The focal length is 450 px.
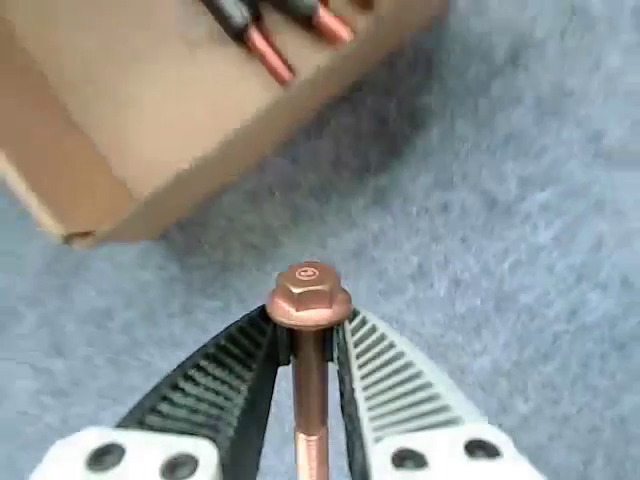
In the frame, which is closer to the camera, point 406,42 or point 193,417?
point 193,417

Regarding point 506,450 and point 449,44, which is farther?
point 449,44

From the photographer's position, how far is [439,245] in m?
0.213

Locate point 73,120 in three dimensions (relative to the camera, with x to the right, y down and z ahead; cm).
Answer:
(-12.7, -6.1, 23.3)

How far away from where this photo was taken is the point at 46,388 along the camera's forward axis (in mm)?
244

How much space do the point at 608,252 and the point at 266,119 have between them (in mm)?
161

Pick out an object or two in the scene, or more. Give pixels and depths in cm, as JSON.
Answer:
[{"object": "copper bolt", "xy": [307, 297], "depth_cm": 11.0}, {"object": "cardboard box", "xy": [120, 149], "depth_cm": 23.1}]

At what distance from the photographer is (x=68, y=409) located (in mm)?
243

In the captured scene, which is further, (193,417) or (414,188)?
(414,188)

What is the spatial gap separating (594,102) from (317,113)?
0.123m

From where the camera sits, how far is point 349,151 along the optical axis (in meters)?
0.216

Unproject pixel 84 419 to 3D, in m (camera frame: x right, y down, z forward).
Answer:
(-0.126, 0.097, 0.242)

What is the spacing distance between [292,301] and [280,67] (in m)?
0.138

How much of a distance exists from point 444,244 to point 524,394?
7.8 centimetres

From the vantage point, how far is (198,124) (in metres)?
0.224

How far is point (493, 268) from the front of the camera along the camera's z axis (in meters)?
0.210

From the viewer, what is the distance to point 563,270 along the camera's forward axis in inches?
8.11

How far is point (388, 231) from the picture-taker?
21.6cm
